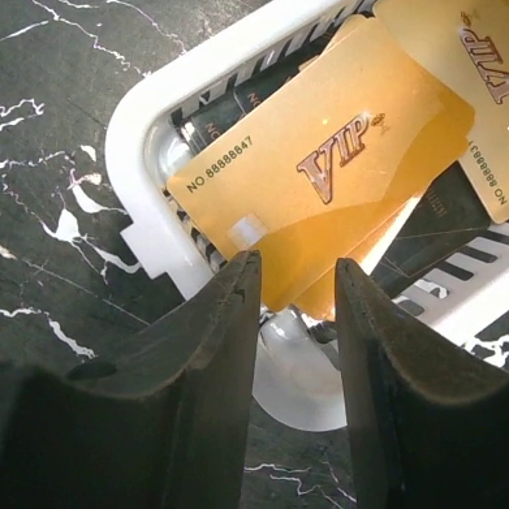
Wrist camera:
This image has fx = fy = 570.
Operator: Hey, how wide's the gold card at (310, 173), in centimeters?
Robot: The real-world width of the gold card at (310, 173) is close to 5.2 cm.
